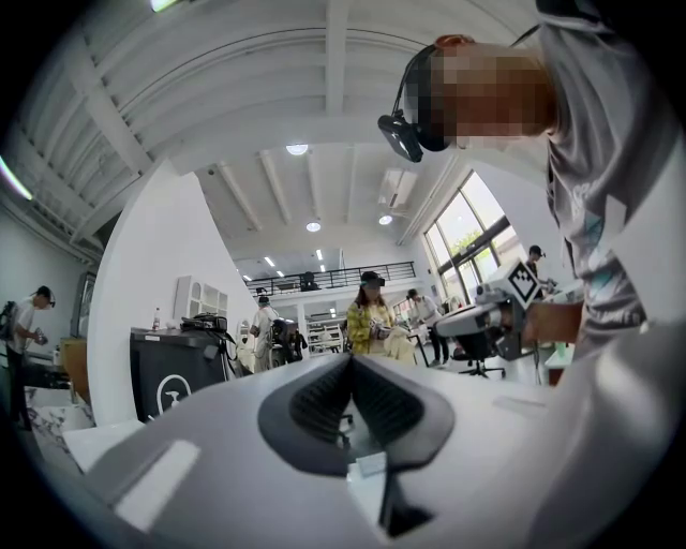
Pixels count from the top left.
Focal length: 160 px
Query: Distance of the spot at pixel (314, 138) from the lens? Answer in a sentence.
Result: The spot at pixel (314, 138) sits 1.01 meters from the camera.
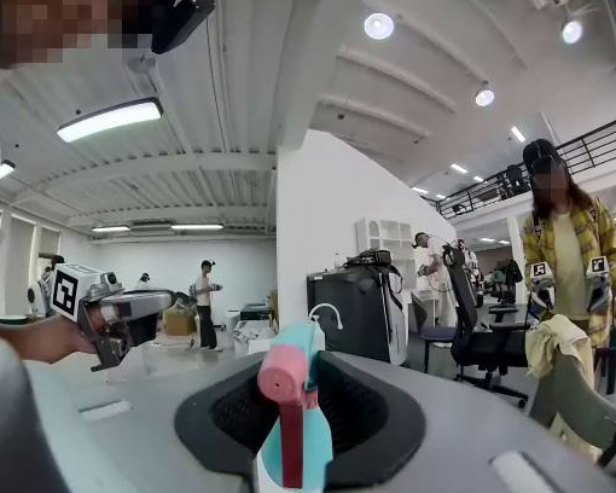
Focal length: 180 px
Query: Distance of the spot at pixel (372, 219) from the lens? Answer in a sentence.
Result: The spot at pixel (372, 219) sits 2.74 meters from the camera.
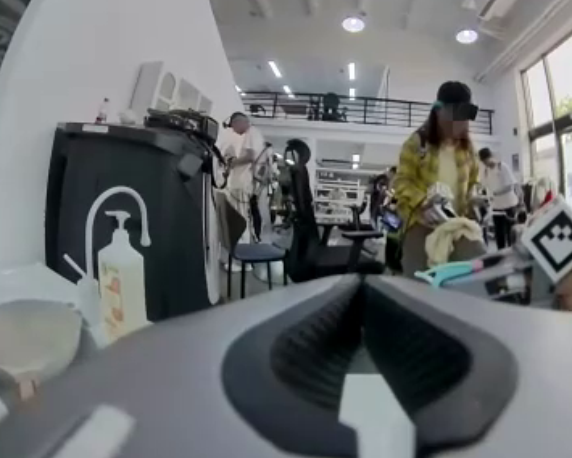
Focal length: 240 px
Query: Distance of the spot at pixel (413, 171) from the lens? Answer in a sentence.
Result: The spot at pixel (413, 171) sits 1.04 meters from the camera.
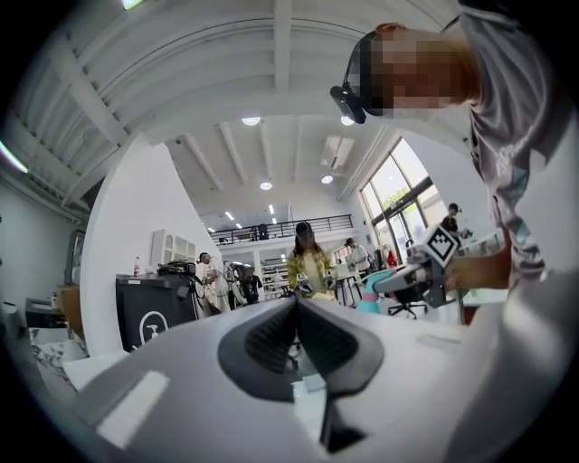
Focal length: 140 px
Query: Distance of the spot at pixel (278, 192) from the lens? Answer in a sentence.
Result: The spot at pixel (278, 192) sits 7.34 meters from the camera.
